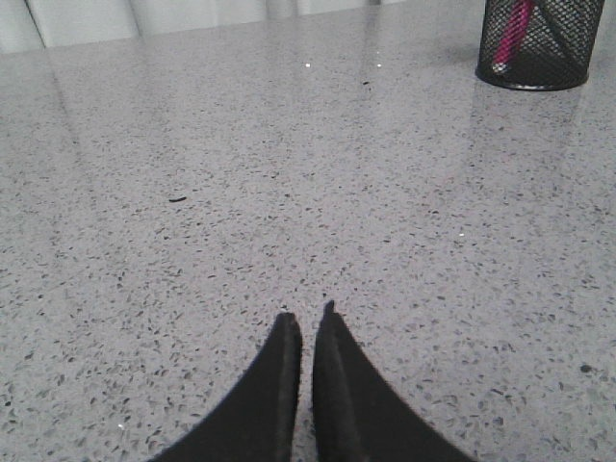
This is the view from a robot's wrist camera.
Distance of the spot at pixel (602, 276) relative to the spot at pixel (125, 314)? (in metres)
0.189 m.
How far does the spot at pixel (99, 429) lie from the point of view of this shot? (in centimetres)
15.0 cm.
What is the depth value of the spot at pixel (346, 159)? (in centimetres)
28.5 cm.
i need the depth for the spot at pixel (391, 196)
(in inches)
9.7 in.
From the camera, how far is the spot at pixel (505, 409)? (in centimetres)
14.6 cm.
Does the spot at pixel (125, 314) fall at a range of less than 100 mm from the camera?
Nope.
